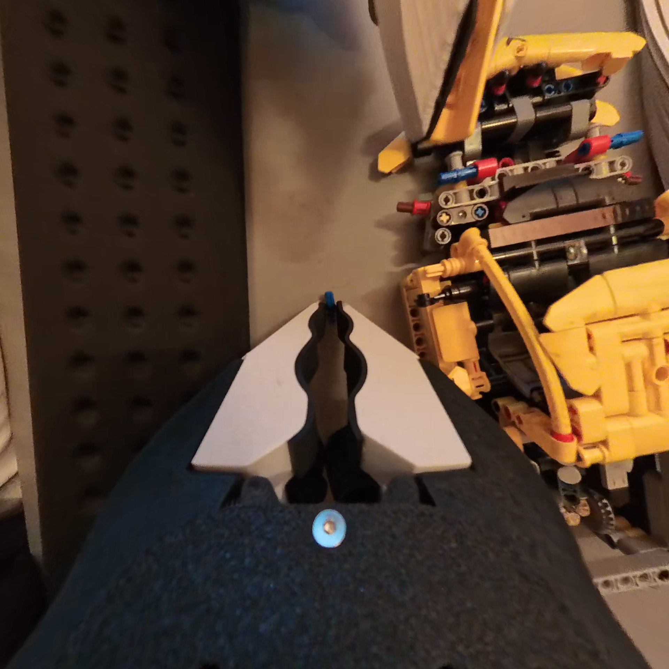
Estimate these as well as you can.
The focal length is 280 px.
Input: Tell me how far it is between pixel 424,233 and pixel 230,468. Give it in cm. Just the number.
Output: 13.3
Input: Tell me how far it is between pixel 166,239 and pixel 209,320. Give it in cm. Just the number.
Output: 4.2
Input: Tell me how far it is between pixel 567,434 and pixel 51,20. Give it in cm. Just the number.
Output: 26.4
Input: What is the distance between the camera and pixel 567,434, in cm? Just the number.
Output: 9.2
